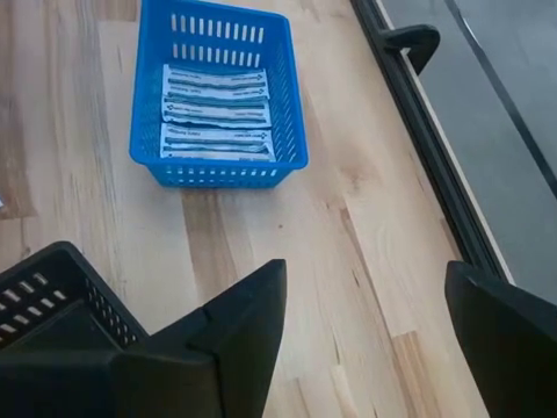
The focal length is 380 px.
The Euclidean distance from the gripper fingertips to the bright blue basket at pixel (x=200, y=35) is 29.4 cm.
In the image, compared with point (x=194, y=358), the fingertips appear higher.
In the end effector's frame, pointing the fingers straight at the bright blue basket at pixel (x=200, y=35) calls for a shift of 12.3 cm left and 8.3 cm up.
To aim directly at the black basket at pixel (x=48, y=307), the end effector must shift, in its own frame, down.
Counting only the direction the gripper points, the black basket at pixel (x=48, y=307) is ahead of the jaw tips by 8.9 cm.
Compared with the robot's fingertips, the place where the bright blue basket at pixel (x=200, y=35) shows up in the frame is higher.
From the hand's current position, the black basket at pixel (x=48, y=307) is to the left.
